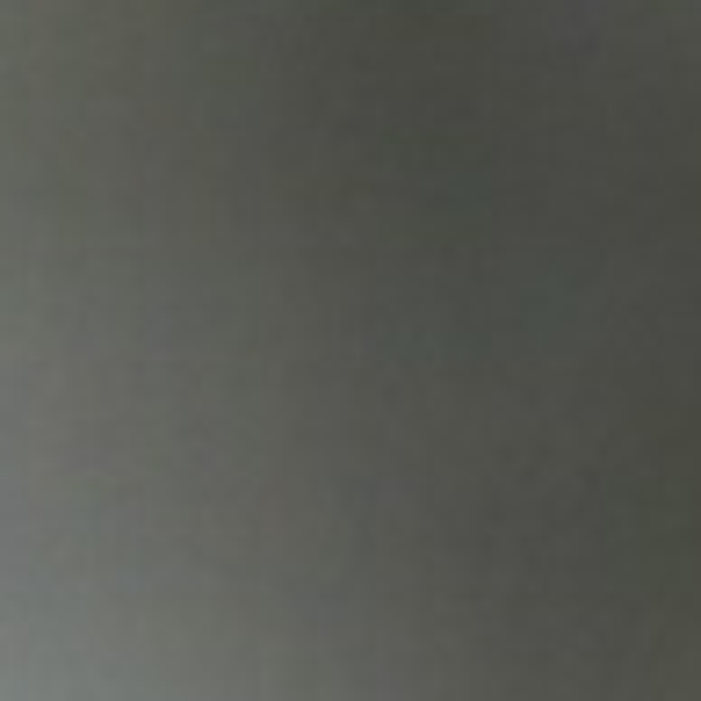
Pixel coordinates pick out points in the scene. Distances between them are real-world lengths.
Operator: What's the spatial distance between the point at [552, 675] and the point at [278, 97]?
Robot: approx. 5.7 centimeters
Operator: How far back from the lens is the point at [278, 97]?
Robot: approx. 14.4 centimeters
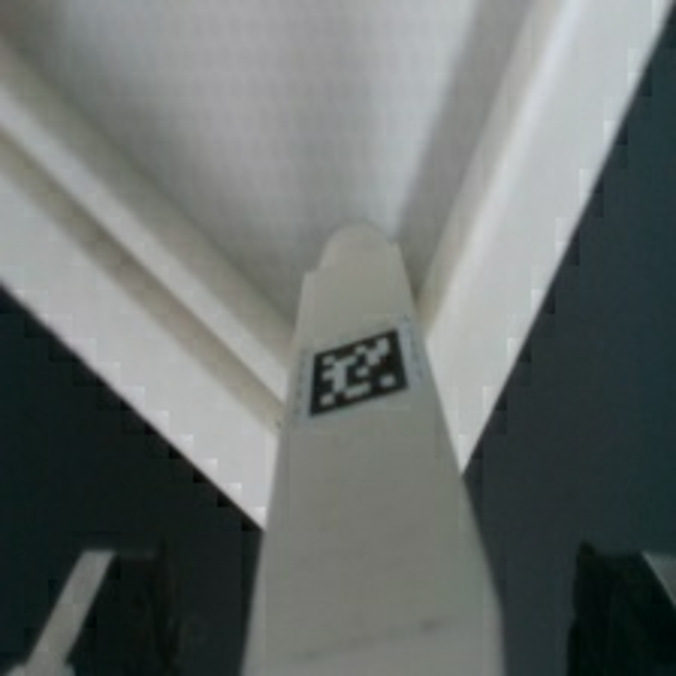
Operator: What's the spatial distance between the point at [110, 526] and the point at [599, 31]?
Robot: approx. 20.5 centimeters
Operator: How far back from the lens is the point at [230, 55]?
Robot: approx. 16.4 centimeters
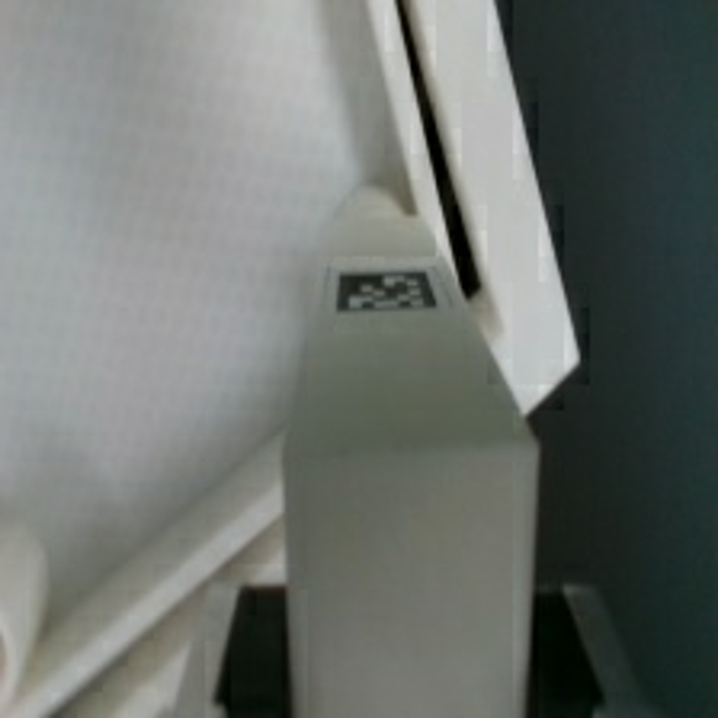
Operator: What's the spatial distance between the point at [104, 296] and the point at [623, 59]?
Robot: approx. 19.4 centimeters
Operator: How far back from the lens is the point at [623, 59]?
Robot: approx. 18.3 centimeters
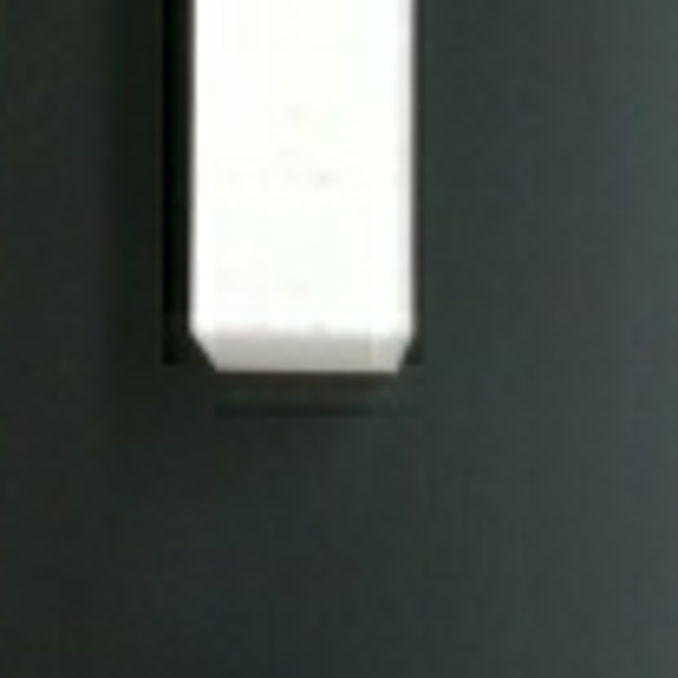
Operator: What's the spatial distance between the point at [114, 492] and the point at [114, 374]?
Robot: approx. 1.1 centimeters
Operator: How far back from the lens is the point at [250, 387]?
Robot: approx. 17.0 centimeters
